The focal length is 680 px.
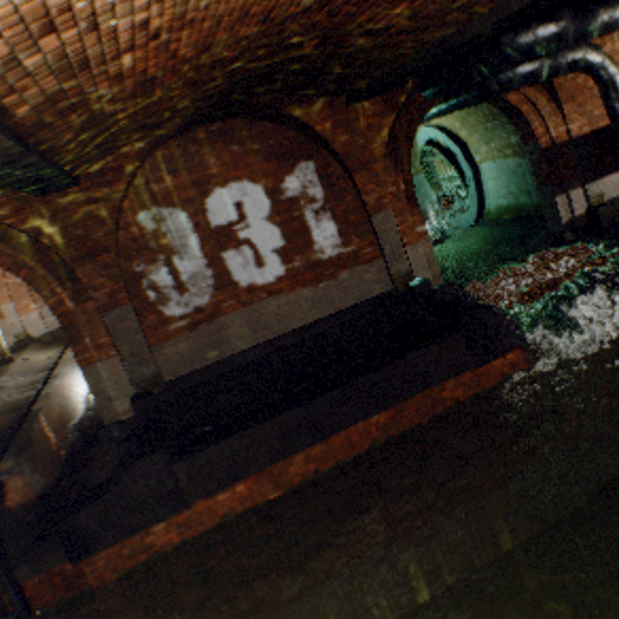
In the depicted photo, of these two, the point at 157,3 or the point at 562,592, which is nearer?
the point at 157,3

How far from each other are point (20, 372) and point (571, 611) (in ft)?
64.9

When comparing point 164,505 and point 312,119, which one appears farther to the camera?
point 312,119

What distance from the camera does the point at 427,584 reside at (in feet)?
39.8

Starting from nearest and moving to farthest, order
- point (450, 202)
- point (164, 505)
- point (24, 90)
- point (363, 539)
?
point (24, 90)
point (164, 505)
point (363, 539)
point (450, 202)

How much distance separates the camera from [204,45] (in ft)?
20.1

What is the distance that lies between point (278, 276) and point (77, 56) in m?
8.70

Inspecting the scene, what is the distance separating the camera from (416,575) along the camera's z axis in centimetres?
1205

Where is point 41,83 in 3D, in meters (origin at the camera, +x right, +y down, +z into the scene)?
(-1.69, -1.49, 4.82)

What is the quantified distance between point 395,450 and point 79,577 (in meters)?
4.96

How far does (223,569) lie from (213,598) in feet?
1.53

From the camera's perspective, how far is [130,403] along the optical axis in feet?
42.1

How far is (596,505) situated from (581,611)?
2.12 m

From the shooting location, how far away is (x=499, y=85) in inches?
459

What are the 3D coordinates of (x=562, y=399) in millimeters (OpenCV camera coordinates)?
(4836, 1720, 12334)

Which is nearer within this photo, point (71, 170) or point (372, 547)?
point (71, 170)

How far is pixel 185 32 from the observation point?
5.38m

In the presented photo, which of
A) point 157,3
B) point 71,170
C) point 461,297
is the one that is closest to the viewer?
point 157,3

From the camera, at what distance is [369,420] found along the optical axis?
11.5 metres

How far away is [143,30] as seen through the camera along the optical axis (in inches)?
188

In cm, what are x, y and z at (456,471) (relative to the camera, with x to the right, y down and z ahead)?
(268, 288, 1200)

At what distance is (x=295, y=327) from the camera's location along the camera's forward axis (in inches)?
527

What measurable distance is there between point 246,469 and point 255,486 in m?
0.35
